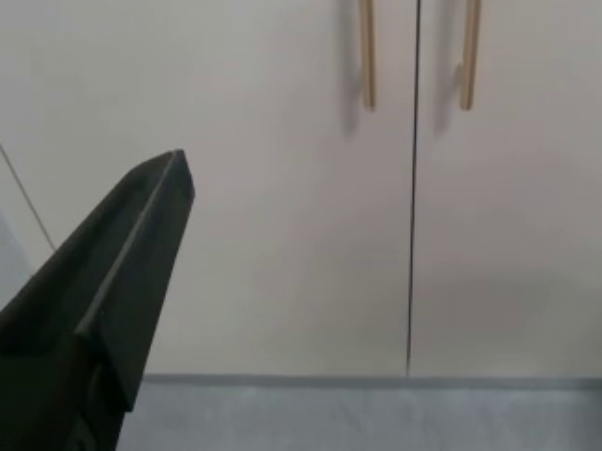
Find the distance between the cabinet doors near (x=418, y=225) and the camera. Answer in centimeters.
~61.5 centimeters.
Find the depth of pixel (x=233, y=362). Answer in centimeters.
~82.9 centimeters.
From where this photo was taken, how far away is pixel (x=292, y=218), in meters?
~0.625 meters.
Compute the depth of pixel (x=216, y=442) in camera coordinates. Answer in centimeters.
~90.1 centimeters.
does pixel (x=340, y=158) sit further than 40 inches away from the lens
No.
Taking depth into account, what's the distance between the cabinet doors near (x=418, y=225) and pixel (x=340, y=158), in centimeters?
~11.7 centimeters.
